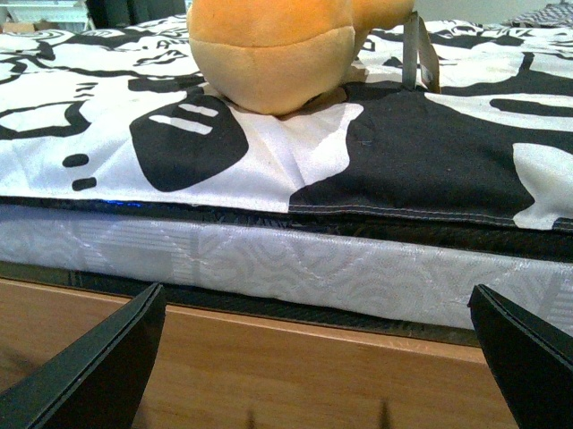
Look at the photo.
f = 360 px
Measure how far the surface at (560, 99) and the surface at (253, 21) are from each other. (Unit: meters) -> Around 0.227 meters.
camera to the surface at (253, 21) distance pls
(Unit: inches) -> Around 7.8 inches.
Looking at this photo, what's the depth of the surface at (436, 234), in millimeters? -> Around 185 millimeters.
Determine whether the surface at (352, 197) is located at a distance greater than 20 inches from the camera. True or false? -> False.
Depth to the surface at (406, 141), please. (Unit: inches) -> Around 8.0 inches.
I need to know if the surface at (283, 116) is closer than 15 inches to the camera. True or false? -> True.
